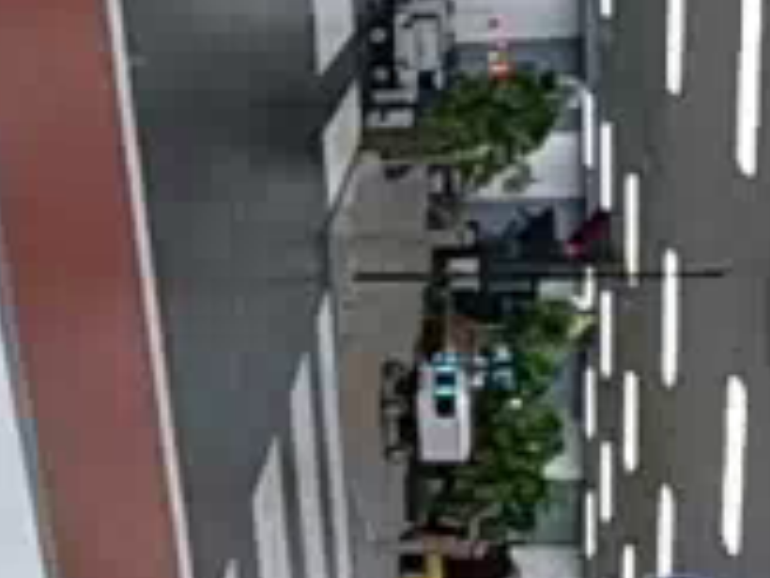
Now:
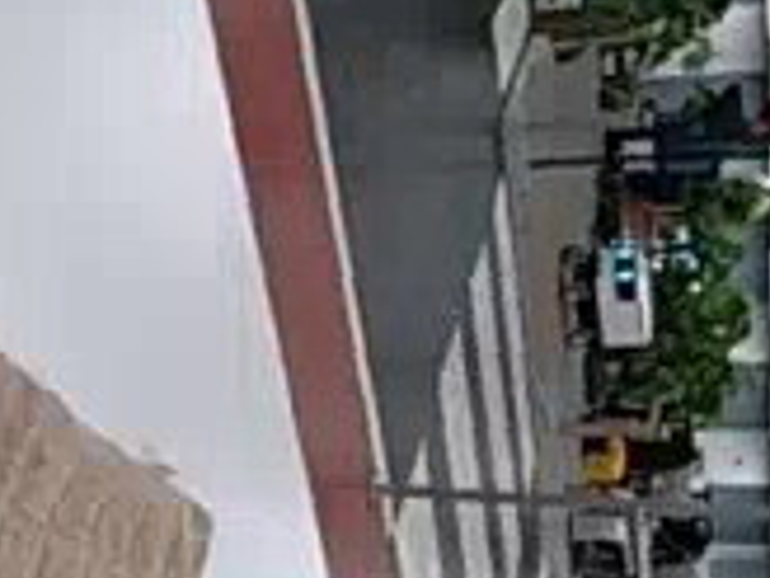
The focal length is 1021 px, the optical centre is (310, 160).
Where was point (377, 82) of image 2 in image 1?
[203, 191]
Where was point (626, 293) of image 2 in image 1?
[445, 409]
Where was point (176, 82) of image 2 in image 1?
out of view
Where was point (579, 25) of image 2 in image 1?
[409, 144]
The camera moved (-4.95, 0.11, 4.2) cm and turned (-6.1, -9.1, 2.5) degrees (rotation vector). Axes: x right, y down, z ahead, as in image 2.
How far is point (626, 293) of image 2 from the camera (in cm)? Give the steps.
In image 1: (445, 409)
Lens distortion: small
Corrected for the turn = (445, 409) rotated by (6.1, 9.1, -2.5) degrees = (619, 293)
Disparity in x = 619 - 626 = -7 px, too small to triangulate
Depth ~ 844.5 cm
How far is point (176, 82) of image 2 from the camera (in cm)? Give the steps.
In image 1: out of view, so can't triangulate
Depth ~ 46.5 cm
